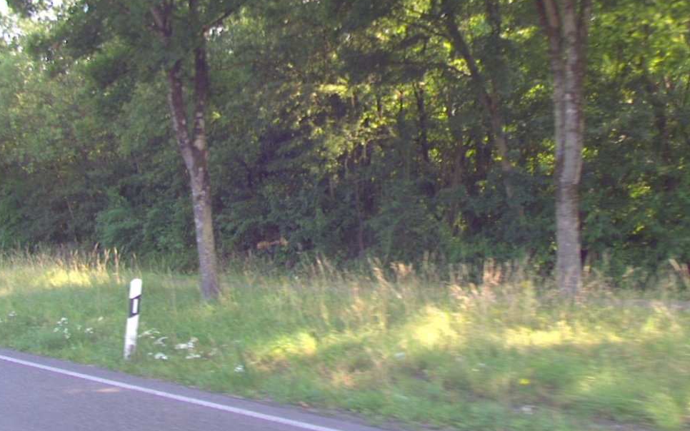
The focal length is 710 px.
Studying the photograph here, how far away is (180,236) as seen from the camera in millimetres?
23855

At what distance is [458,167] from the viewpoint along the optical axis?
74.4 feet

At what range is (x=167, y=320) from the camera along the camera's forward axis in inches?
441

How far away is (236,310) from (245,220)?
10966 millimetres

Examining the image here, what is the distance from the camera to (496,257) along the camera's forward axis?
18206 millimetres

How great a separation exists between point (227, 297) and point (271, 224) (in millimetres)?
8899

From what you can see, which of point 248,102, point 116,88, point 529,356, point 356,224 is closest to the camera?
point 529,356

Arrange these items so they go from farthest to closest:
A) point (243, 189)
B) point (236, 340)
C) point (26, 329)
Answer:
1. point (243, 189)
2. point (26, 329)
3. point (236, 340)

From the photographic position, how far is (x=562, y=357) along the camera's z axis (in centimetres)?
747

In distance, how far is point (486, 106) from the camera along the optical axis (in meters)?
22.2

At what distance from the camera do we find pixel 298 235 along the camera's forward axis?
23.2 metres

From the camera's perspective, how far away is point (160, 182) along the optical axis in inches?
979

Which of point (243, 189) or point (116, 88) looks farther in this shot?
point (243, 189)

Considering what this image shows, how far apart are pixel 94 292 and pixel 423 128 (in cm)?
969

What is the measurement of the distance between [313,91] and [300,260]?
545cm

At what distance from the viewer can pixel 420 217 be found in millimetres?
19793

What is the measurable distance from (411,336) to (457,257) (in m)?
9.63

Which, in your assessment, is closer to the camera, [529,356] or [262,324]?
[529,356]

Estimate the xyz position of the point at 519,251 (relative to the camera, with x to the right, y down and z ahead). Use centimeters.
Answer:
(429, 87, 1811)

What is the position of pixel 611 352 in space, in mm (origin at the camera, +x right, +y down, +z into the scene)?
(2890, 1457, 8038)

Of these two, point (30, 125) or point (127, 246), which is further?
point (30, 125)

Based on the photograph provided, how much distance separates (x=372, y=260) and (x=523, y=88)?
5788 mm

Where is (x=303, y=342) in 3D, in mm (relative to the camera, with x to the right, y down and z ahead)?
(-510, 1494, 8585)
